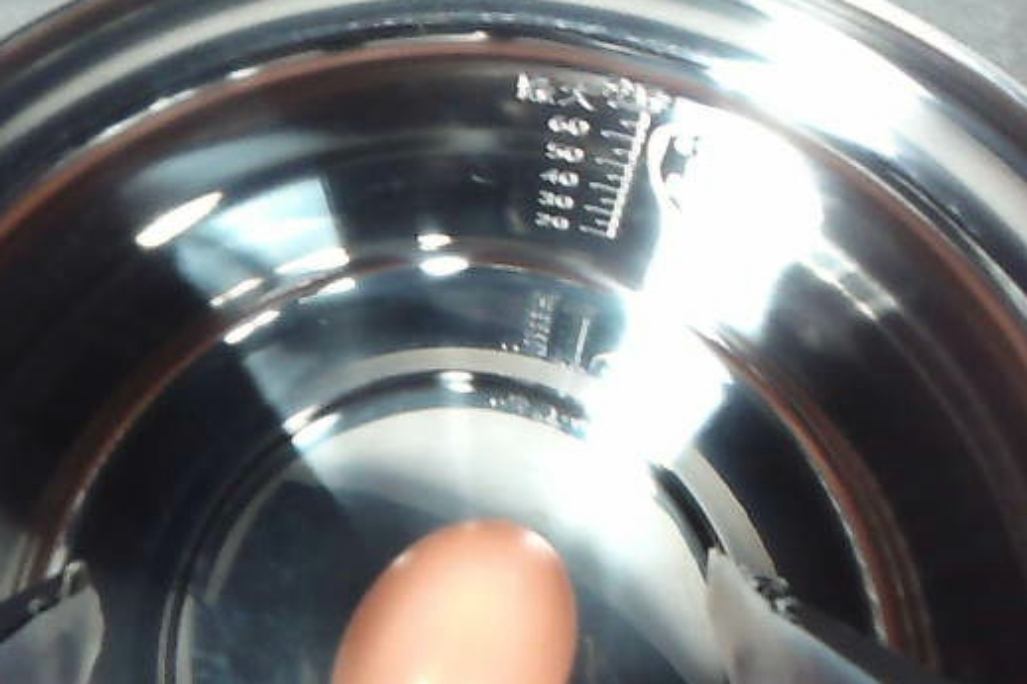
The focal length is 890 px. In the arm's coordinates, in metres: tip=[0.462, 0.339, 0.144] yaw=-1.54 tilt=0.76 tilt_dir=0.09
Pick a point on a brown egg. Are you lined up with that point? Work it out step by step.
Brown egg: at (455, 663)
Where the gripper would land if lowered straight down: (419, 626)
Error right in the image ≈ 0.006 m
Error up in the image ≈ -0.006 m
Image right, in the arm's axes = (cos(yaw), sin(yaw)) = (cos(-1.54), sin(-1.54)) = (0.031, -1.000)
Image up, in the arm's axes = (-sin(yaw), cos(yaw)) = (1.000, 0.031)
Move = error right × image right + error up × image up = 0.006 × (0.031, -1.000) + (-0.006) × (1.000, 0.031) = (-0.006, -0.006) m
Target = tip + move = (0.462, 0.339) + (-0.006, -0.006) = (0.456, 0.333) m
Length of the move = √((-0.006)² + (-0.006)²) = 0.008 m
Lined up (within 0.02 m)? 0.008 < 0.02, so yes
